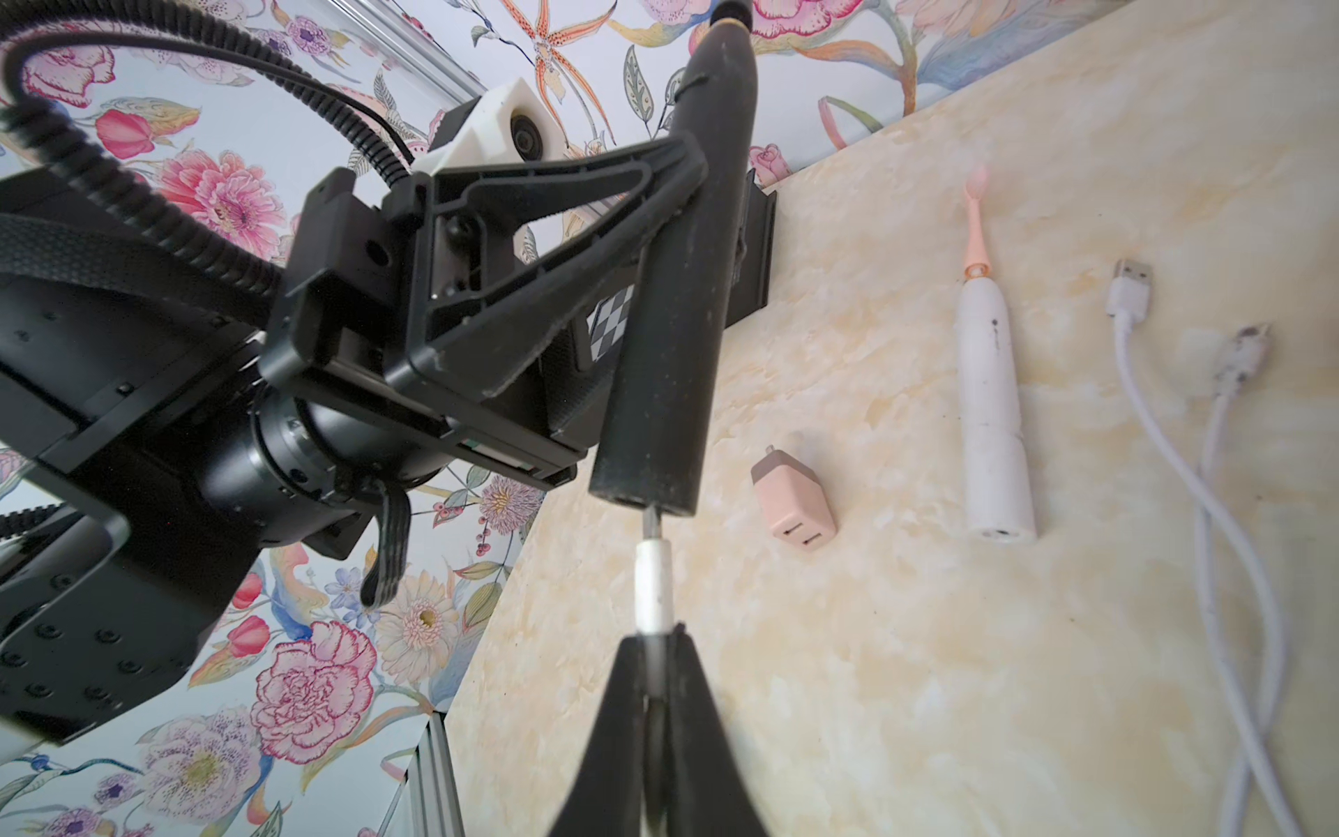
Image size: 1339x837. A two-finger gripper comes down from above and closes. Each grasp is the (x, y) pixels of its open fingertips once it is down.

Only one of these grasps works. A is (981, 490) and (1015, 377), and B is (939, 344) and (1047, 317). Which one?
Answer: B

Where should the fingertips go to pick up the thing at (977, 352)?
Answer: [[945, 342], [1037, 313]]

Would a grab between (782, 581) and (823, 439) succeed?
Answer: Yes

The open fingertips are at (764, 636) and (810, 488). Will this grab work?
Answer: No

